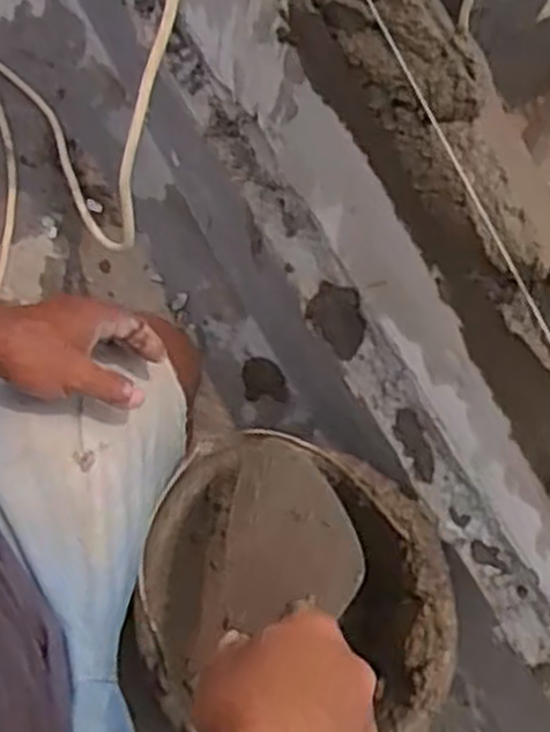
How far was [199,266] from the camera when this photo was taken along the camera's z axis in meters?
0.94

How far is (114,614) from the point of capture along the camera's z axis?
587 mm

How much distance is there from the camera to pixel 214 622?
0.80 meters

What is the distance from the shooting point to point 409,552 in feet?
2.35

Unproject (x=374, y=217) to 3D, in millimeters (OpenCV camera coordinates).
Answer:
(74, -112, 667)

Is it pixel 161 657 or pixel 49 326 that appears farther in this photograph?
pixel 161 657

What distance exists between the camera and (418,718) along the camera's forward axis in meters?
0.68

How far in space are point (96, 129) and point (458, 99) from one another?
548 mm

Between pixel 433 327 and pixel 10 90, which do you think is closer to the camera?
pixel 433 327

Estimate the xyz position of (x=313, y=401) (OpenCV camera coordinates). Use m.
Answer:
(0.038, 0.035, 0.911)

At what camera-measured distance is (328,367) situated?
0.91 m

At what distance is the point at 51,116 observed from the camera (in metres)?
0.99

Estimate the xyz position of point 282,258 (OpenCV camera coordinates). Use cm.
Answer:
(0.6, -9.7, 79.2)

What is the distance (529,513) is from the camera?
66.5 centimetres

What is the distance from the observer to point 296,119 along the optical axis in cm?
72.3

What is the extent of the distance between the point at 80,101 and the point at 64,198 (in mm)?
124

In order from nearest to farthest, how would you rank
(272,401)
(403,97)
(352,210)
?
1. (403,97)
2. (352,210)
3. (272,401)

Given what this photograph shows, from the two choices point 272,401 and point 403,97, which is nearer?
point 403,97

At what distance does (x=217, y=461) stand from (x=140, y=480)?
0.07 metres

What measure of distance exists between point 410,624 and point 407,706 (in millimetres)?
60

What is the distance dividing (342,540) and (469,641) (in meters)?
0.32

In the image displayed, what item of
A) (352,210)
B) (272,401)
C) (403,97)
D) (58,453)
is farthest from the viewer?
(272,401)

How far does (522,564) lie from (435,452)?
10.6 centimetres
